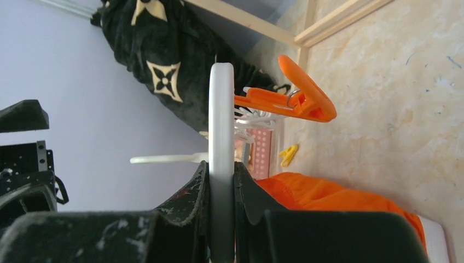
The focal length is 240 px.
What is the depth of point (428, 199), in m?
0.269
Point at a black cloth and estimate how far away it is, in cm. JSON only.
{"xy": [181, 82], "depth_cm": 66.3}
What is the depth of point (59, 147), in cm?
72.6
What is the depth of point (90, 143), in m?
0.764
